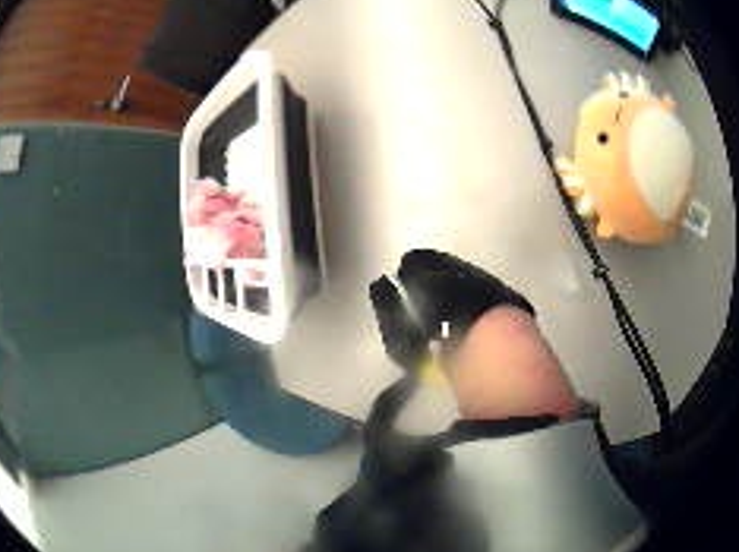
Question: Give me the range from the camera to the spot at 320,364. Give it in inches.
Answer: It's roughly 18.1 in from the lens.

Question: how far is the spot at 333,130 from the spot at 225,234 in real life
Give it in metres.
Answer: About 0.235 m, straight-line.

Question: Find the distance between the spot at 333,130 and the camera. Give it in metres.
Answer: Estimated at 0.342 m.

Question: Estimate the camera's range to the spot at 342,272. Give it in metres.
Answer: Approximately 0.387 m.

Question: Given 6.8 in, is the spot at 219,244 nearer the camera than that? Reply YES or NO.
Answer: NO

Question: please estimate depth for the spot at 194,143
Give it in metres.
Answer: Depth: 0.379 m.

